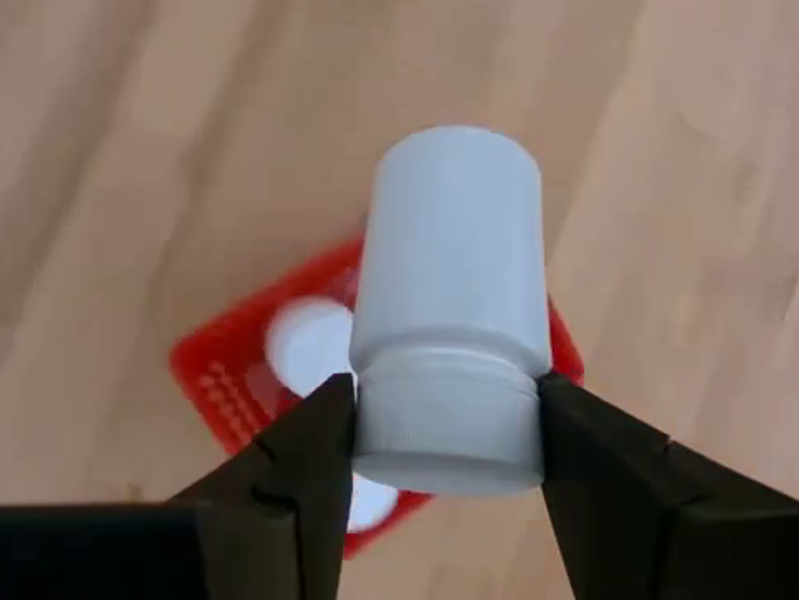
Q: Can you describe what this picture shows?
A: A black gripper holds a plain white bottle above a red holder with round white areas on a light wooden surface.
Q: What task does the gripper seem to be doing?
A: moving a held object
Q: Please, the length of the bottle at 446,309? A rough figure will do.
A: roughly 0.07 m
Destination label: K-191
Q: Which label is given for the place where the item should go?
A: The item should go to K-191.
Q: Depth of the thing at 227,392 from the viewer? A rough figure will do.
A: roughly 0.22 m
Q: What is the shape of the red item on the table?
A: roughly rectangular
